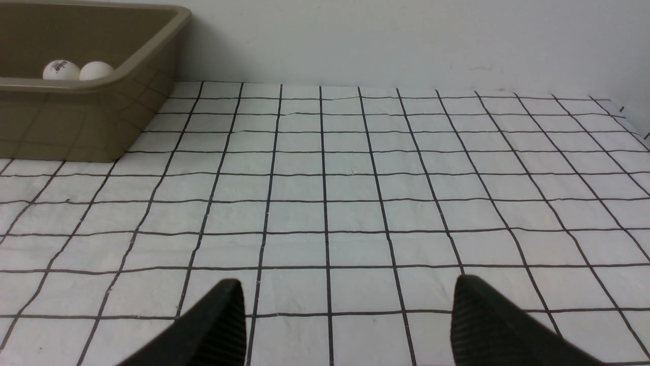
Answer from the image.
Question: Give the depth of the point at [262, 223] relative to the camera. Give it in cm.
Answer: roughly 36.4 cm

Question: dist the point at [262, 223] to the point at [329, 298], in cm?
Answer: roughly 9.2 cm

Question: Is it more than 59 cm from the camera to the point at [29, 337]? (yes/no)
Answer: no

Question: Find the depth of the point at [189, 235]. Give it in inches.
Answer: roughly 13.8 in

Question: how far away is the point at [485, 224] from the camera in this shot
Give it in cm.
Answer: roughly 37.1 cm

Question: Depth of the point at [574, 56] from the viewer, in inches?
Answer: roughly 21.6 in

